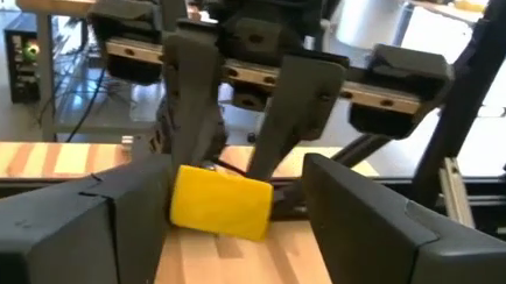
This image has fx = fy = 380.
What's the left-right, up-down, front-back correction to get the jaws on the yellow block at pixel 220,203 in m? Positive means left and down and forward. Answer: [0.005, 0.002, -0.012]
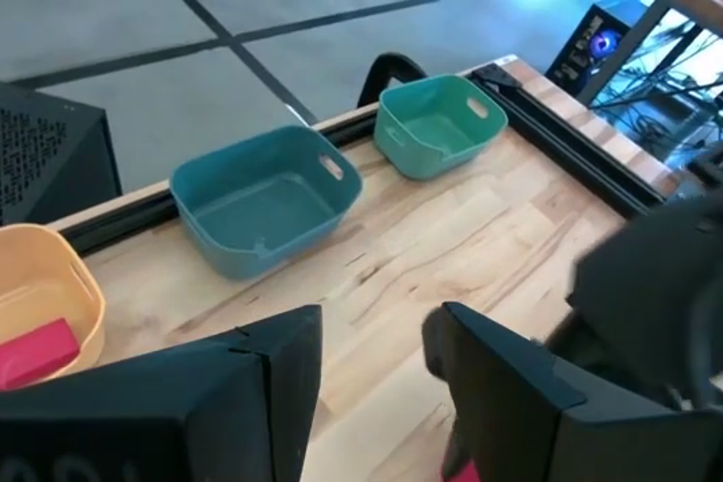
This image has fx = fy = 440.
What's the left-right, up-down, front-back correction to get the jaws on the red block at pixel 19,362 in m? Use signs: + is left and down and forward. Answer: [0.221, 0.112, 0.144]
